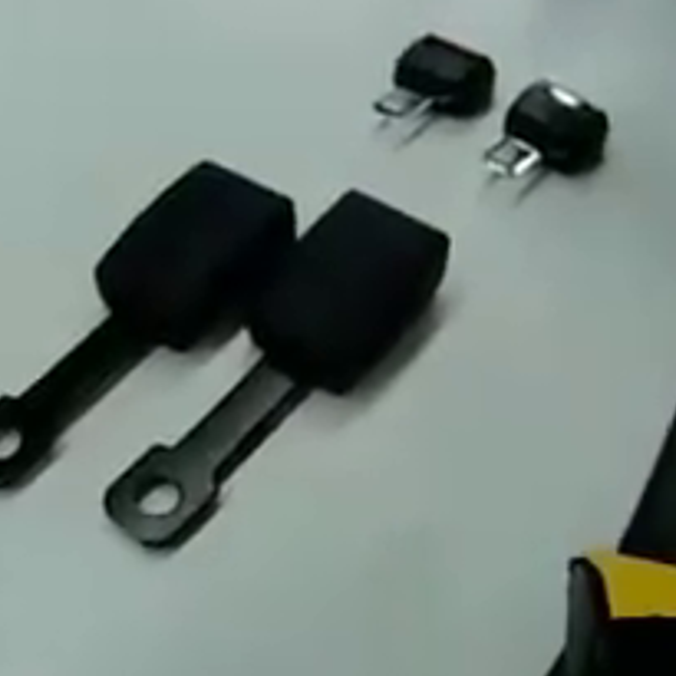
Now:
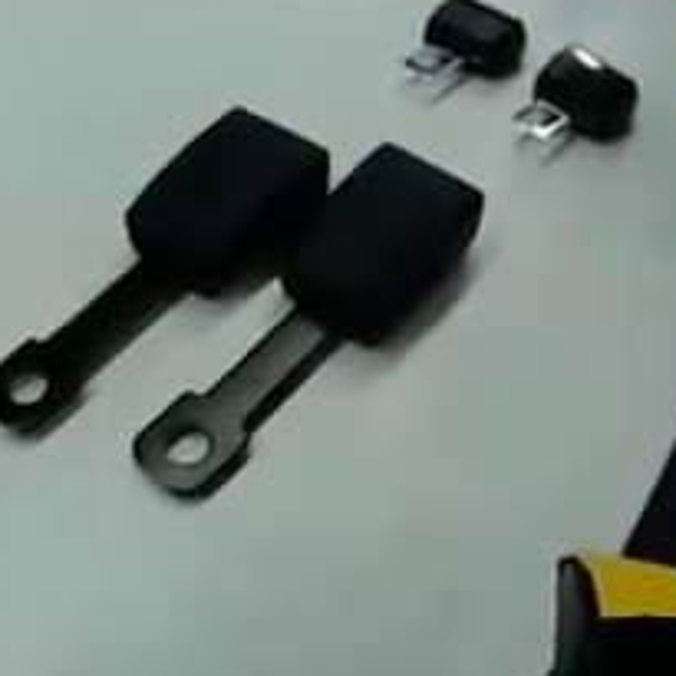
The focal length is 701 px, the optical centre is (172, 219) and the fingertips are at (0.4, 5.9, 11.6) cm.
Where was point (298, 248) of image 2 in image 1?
[264, 299]
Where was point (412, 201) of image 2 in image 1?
[376, 248]
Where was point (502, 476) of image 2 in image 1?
[475, 515]
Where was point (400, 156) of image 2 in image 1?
[365, 203]
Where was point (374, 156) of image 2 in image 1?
[339, 204]
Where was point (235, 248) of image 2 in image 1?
[203, 301]
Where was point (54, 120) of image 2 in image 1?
[29, 176]
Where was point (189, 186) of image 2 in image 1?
[156, 241]
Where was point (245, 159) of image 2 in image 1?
[211, 213]
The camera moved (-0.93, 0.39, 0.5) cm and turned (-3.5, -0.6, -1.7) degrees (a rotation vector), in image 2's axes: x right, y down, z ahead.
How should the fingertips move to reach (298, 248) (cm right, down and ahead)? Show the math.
In image 1: (264, 299)
Lens distortion: small
With the camera's turn undone = (264, 299) rotated by (3.5, 0.6, 1.7) degrees = (269, 259)
Parallax in x = 269 − 298 = -29 px
Pixels from centre = 269 − 172 = 97 px
Depth = (focal length × move right − pixels from centre × move ahead) ÷ parallax = (701 × (-0.93) − 97 × 0.5) ÷ (-29) = (-651.93 − 48.5) ÷ (-29) = -700.43 ÷ (-29) = 24.2 cm
Right of the camera = (x − centre x) × depth ÷ focal length = (298 − 172) × 24.2 ÷ 701 = 4.3 cm
Down from the camera = (y − centre y) × depth ÷ focal length = (248 − 219) × 24.2 ÷ 701 = 1.0 cm
Offset = (right, down, depth) − fingertips = (4.3, 1.0, 24.2) − (0.4, 5.9, 11.6) = (3.9, -4.9, 12.6) cm
Between the fingers? no
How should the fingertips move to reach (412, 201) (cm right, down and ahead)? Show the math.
In image 1: (376, 248)
Lens distortion: too large to triangulate
Estimated depth ≈ 24.9 cm
Right of the camera ≈ 8.9 cm
Down from the camera ≈ -0.7 cm
Offset = (right, down, depth) − fingertips = (8.9, -0.7, 24.9) − (0.4, 5.9, 11.6) = (8.5, -6.6, 13.3) cm
Between the fingers? no
